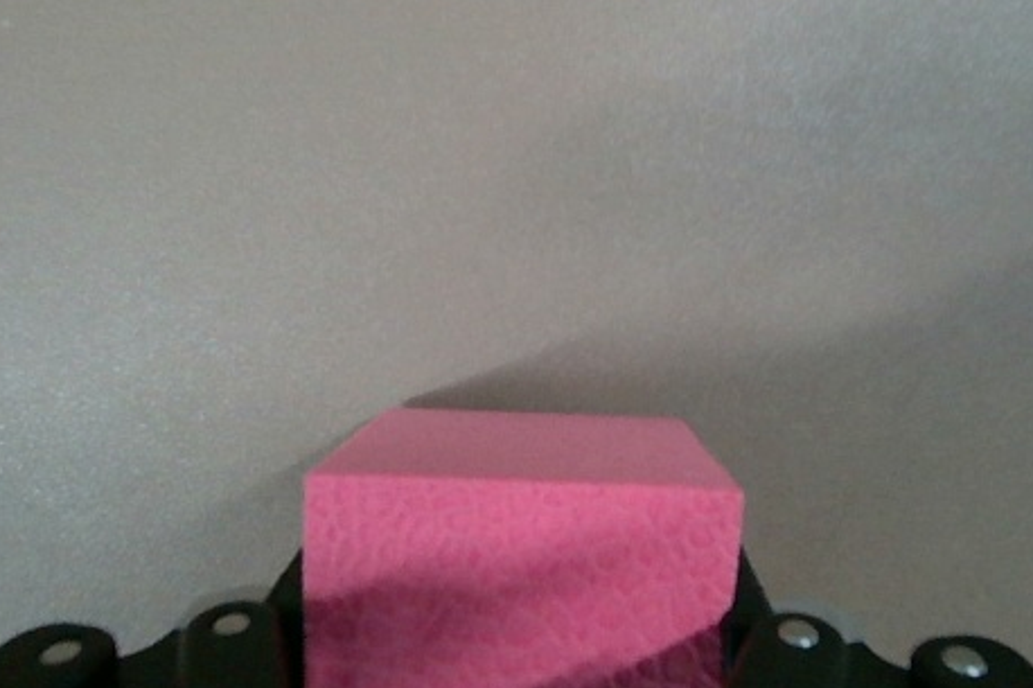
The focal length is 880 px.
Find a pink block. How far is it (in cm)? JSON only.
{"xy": [519, 576], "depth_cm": 11.7}
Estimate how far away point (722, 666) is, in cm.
11.9
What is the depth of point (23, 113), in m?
0.17
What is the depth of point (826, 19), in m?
0.18
